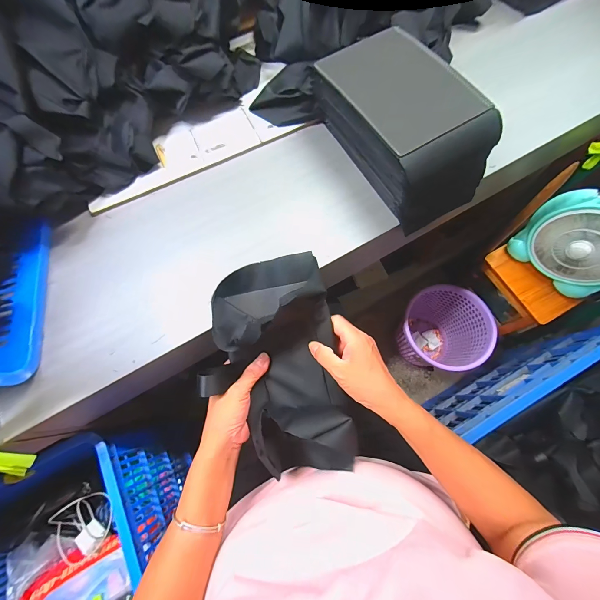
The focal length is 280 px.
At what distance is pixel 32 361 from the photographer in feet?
1.331

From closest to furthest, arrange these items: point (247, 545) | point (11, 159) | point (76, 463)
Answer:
point (247, 545) → point (11, 159) → point (76, 463)

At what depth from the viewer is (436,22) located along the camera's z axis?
53.4 centimetres

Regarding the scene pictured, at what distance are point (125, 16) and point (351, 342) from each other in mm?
629

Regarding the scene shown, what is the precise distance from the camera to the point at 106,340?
425mm

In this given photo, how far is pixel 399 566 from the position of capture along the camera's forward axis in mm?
225

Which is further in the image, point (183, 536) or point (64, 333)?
point (64, 333)

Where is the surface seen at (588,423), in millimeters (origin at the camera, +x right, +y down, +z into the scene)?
(679, 291, 650)

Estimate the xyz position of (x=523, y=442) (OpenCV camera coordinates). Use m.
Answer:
(0.522, 0.333, 0.645)

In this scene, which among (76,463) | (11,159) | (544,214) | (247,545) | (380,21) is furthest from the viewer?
(544,214)

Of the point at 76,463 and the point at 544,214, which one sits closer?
the point at 76,463

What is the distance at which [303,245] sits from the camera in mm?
483

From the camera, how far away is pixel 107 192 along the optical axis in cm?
49.5

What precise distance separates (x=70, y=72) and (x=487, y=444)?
3.367ft

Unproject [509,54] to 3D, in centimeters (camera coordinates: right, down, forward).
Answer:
(44.7, -52.5, 58.9)

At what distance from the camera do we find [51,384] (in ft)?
1.323

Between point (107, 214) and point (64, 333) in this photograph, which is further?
point (107, 214)

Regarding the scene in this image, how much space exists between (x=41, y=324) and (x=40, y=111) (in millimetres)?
327

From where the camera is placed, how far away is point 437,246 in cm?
91.8

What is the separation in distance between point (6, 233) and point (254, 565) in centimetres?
56.2

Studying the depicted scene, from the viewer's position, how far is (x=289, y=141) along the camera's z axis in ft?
1.706

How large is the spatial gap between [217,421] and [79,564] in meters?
0.599

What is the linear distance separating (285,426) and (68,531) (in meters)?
0.746
